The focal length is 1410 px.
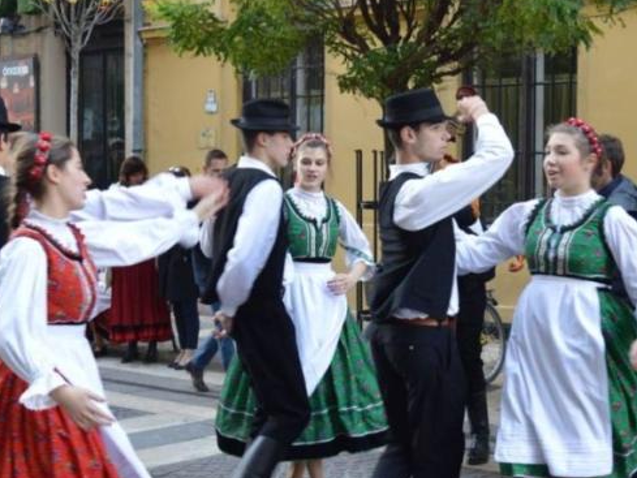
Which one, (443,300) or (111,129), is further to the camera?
(111,129)

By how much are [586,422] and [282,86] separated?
12.5m

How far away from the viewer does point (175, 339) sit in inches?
502

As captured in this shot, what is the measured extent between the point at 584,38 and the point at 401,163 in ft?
13.5

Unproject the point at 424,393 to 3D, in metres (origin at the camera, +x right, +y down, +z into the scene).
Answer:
(0.42, 0.61, 5.53)

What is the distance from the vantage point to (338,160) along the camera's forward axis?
644 inches

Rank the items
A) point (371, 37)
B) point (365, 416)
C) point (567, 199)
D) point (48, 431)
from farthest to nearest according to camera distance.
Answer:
point (371, 37), point (365, 416), point (567, 199), point (48, 431)

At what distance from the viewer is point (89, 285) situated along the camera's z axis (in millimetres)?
4573

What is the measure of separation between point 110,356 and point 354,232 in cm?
670

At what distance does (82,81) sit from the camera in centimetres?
2052

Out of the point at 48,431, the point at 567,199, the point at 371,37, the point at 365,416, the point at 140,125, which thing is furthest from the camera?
the point at 140,125

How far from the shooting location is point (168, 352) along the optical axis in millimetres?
13698

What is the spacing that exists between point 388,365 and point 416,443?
1.11 ft

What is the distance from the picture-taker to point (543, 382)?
17.2 ft

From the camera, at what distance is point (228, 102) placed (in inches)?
708

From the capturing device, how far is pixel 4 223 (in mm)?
5286

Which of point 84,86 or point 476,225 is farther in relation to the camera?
point 84,86

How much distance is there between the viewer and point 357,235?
7.28 meters

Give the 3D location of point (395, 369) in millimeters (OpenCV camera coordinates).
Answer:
(307, 520, 5612)

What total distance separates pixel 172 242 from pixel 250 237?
1.44 m

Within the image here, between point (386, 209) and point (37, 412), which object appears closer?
point (37, 412)

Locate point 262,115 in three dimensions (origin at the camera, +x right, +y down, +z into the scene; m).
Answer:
(-0.26, -0.57, 6.56)

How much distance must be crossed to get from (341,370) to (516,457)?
1.81m
